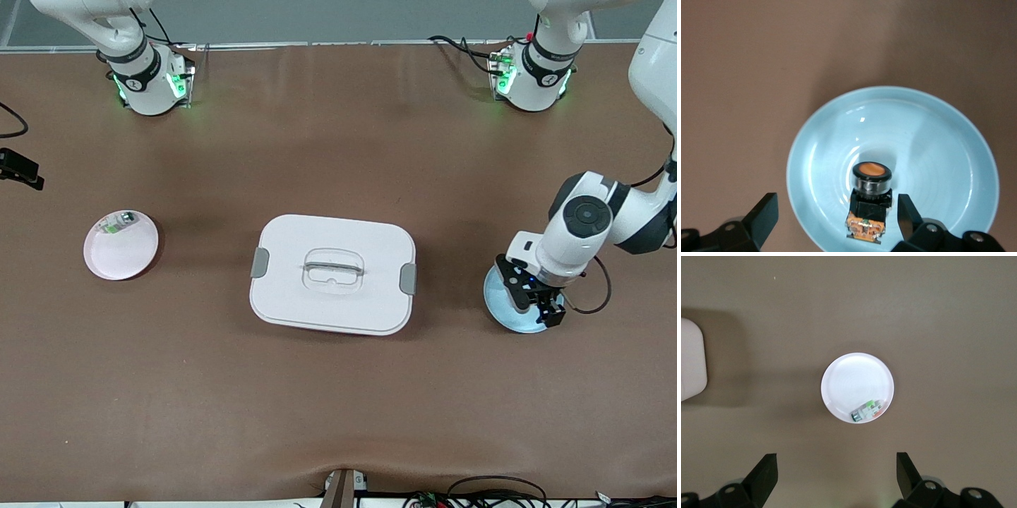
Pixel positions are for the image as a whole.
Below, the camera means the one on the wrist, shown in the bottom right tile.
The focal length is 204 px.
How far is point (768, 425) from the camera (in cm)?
56.8
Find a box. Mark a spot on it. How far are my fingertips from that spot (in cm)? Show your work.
Where the fingertips would meet: at (836, 456), depth ≈ 16.4 cm
Box: at (691, 361), depth ≈ 46.9 cm
Ahead = object depth − fingertip depth = 46.9 − 16.4 = 30.5 cm
Right of the fingertips ≈ -35.9 cm
Down from the fingertips ≈ -11.0 cm
Total distance = √(ahead² + right² + down²) = √(30.5² + (-35.9)² + (-11.0)²) = 48.4 cm
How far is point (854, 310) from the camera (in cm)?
49.0
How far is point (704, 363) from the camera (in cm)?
51.7
